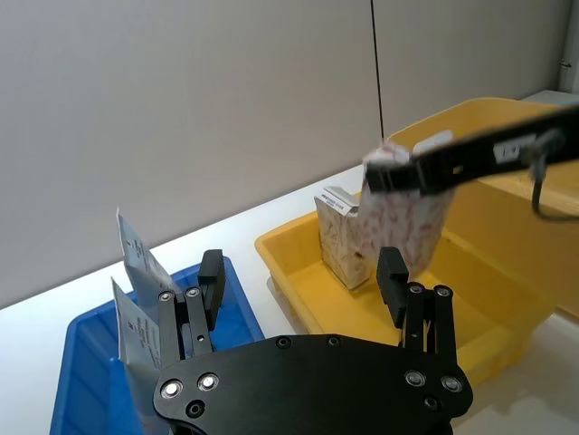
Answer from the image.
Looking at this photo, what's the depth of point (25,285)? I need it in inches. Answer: 20.3
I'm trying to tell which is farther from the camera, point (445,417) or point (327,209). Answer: point (327,209)
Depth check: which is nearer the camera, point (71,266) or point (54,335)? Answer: point (54,335)
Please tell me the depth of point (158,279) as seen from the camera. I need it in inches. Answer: 12.3
